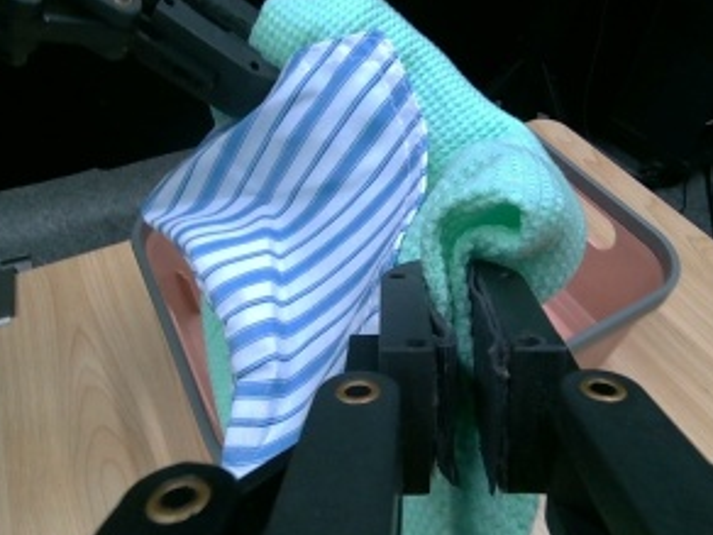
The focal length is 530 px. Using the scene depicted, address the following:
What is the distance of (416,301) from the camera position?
9.4 centimetres

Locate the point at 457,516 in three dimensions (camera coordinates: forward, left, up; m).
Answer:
(0.094, -0.018, -0.045)

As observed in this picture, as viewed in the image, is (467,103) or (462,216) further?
(467,103)

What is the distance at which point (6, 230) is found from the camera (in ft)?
4.474

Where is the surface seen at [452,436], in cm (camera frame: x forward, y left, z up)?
(9.2, -1.7, -3.0)

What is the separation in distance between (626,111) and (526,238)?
5.333ft

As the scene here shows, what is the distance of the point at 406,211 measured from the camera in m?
0.147

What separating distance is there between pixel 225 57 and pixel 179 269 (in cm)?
20.7

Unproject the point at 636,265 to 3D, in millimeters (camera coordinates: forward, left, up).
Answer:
(315, -174, 2)

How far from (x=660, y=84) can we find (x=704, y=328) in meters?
1.261

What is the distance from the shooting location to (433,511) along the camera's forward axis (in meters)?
0.098

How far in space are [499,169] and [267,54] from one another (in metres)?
0.090

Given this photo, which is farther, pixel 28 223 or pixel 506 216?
pixel 28 223

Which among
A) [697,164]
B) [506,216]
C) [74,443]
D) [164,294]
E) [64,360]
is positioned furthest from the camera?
[697,164]

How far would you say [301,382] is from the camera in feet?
0.462

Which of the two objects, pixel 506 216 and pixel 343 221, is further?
pixel 343 221

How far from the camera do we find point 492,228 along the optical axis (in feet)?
0.360

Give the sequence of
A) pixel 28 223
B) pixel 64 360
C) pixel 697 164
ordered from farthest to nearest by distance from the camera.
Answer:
pixel 697 164 > pixel 28 223 > pixel 64 360

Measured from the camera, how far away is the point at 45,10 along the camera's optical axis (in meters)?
0.137

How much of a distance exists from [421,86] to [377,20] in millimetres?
22

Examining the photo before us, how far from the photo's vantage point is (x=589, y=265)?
350mm

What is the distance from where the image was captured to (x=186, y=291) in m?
0.348
